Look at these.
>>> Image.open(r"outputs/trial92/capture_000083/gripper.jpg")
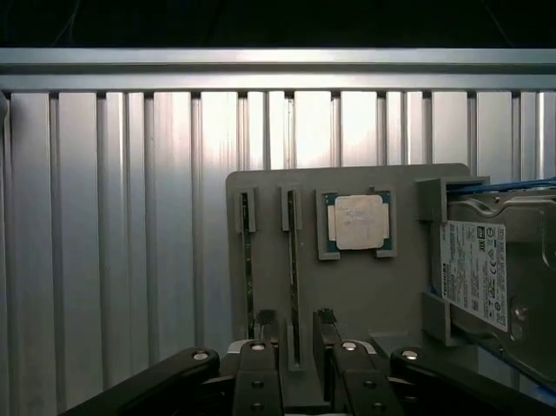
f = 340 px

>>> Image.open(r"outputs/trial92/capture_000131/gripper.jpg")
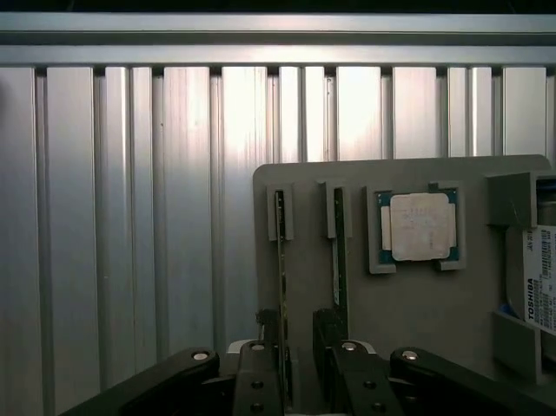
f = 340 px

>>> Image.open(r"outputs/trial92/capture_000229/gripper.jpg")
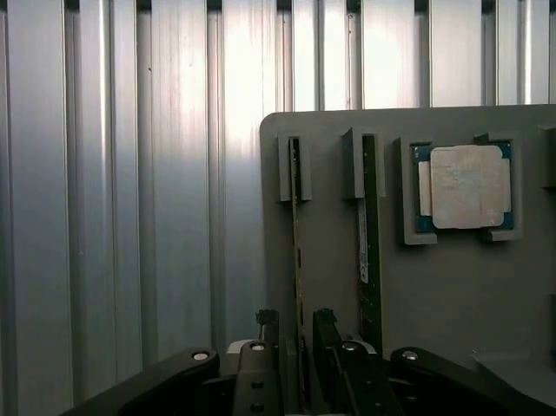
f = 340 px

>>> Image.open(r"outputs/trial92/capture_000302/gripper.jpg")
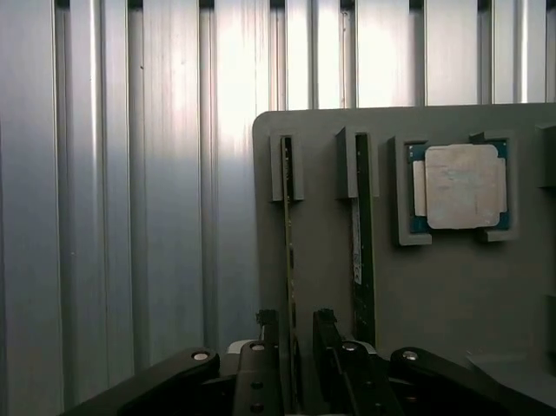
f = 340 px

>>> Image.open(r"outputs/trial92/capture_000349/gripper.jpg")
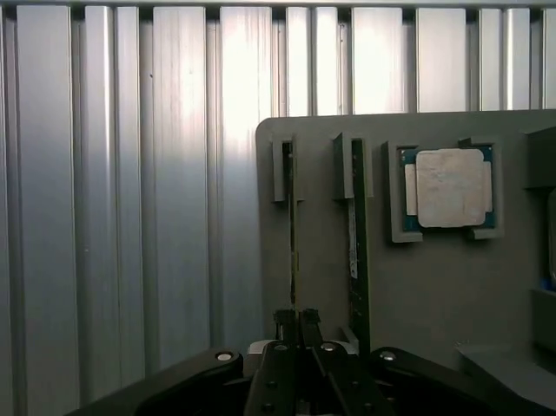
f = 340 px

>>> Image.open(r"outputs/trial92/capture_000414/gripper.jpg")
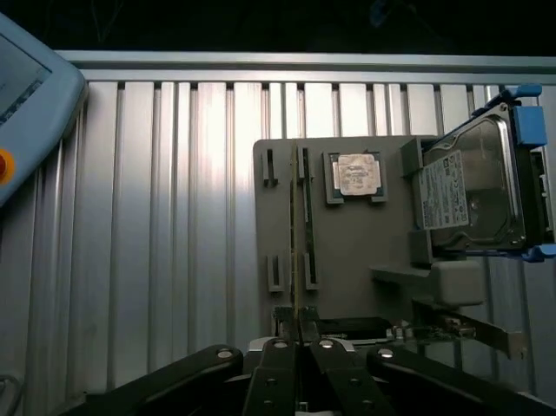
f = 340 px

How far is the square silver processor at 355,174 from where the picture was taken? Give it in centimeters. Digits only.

35.3

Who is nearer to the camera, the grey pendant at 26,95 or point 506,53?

grey pendant at 26,95

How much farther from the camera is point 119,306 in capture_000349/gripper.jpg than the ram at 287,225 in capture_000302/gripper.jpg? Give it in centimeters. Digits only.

3.9

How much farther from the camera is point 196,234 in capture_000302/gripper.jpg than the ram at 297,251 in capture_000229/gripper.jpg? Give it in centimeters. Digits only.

2.5

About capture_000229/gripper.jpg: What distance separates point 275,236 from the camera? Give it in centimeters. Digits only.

18.9

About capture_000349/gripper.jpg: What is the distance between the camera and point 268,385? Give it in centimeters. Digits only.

8.5

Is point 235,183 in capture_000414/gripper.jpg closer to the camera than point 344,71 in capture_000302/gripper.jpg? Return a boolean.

false

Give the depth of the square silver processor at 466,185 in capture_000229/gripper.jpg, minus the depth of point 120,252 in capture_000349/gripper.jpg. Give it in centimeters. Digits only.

-2.8

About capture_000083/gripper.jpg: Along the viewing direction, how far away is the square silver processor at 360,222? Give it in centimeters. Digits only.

27.2

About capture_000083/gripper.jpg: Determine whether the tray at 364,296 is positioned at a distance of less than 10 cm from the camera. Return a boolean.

false

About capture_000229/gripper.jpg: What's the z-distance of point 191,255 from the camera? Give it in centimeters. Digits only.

19.3

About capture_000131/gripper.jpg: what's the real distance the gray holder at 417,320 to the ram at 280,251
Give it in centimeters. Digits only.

11.0

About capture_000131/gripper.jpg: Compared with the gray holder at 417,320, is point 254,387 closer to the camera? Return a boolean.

true

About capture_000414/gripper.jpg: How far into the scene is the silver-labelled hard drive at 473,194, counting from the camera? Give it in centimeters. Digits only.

26.0

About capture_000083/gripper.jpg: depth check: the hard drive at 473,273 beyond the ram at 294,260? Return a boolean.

false

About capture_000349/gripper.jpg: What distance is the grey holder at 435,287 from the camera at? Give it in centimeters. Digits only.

20.1

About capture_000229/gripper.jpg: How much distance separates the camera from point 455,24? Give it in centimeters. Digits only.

19.6

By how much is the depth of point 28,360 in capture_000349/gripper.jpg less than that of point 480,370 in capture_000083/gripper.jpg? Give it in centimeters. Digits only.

9.5

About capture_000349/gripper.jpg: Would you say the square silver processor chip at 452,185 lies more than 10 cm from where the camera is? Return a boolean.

true

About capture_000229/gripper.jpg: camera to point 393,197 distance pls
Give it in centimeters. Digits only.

18.7

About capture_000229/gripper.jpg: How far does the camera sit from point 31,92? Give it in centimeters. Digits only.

19.1

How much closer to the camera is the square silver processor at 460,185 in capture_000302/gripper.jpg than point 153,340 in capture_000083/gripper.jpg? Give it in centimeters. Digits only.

11.6

